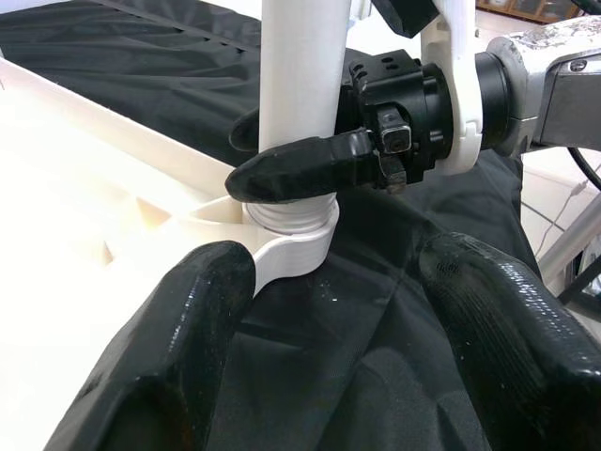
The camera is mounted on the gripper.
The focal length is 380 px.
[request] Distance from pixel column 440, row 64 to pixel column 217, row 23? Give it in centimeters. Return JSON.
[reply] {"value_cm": 40.7}
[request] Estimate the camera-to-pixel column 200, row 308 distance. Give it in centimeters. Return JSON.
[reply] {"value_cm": 6.7}
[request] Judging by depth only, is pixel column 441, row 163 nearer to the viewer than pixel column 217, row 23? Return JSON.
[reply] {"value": true}
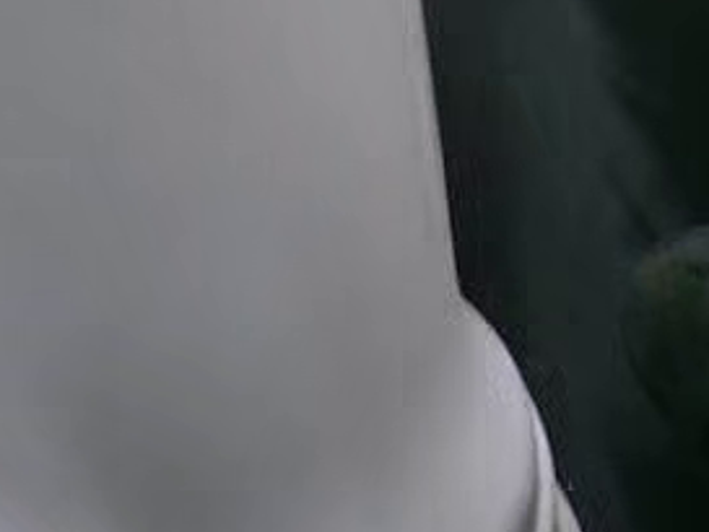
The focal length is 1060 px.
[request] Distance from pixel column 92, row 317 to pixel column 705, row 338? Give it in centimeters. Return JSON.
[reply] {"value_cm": 5.2}
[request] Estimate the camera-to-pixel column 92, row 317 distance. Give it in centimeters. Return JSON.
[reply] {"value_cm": 5.6}
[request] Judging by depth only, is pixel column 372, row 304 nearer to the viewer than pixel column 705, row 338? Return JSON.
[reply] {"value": true}
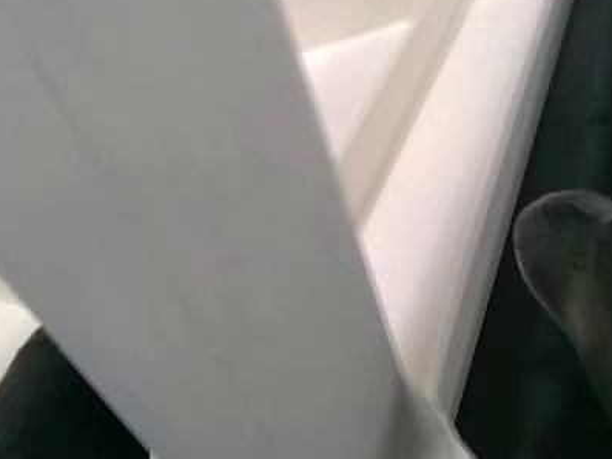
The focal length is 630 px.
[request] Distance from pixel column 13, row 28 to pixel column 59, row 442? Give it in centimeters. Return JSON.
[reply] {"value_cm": 4.2}
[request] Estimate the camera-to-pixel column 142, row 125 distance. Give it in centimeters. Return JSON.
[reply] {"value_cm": 6.6}
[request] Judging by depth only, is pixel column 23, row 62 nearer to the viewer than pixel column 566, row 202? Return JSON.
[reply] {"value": true}
